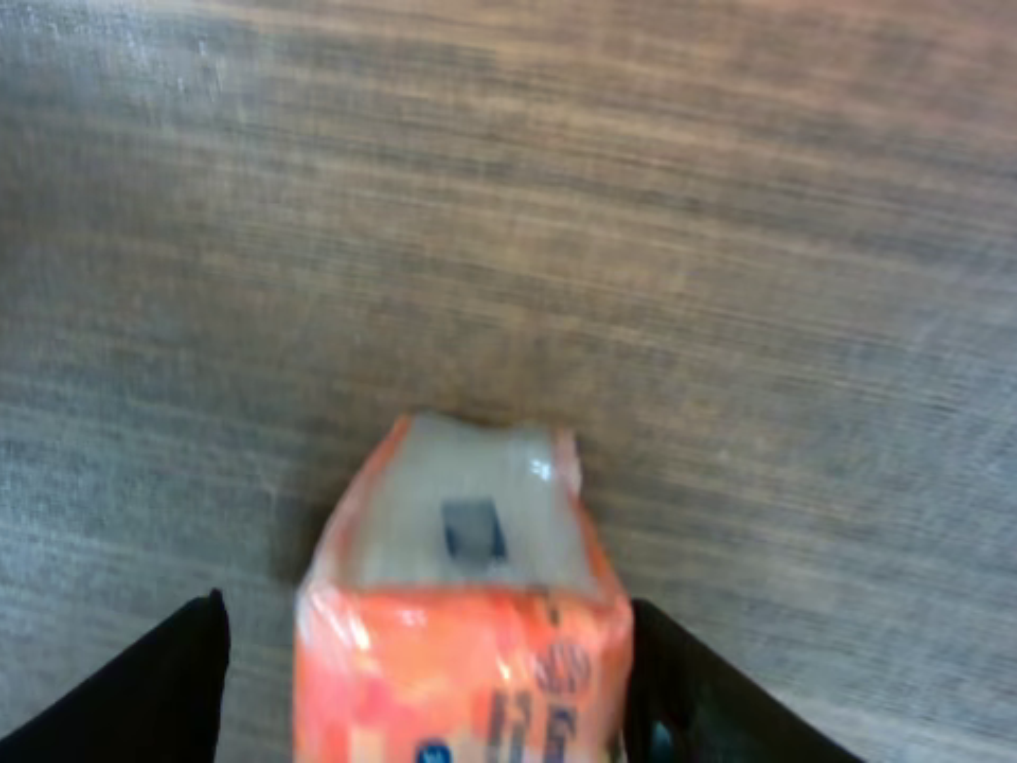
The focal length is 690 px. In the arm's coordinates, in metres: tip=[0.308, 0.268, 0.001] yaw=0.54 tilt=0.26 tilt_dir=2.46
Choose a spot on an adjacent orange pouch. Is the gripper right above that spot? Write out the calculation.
Adjacent orange pouch: pixel (462, 607)
Spot straight below the gripper: (427, 591)
Offset right in the image ≈ 0.007 m
Offset up in the image ≈ 0.025 m (measured parallel to the ground, though from here the point appears below the landing spot)
Image right, in the arm's axes = (cos(yaw), sin(yaw)) = (cos(0.54), sin(0.54)) = (0.858, 0.514)
Image up, in the arm's axes = (-sin(yaw), cos(yaw)) = (-0.514, 0.858)
Move = offset right × image right + offset up × image up = 0.007 × (0.858, 0.514) + 0.025 × (-0.514, 0.858) = (-0.007, 0.025) m
New position = tip + move = (0.308, 0.268) + (-0.007, 0.025) = (0.301, 0.293) m
Distance to move = √((-0.007)² + 0.025²) = 0.026 m
Lined up (within 0.02 m)? 0.026 ≥ 0.02, so no
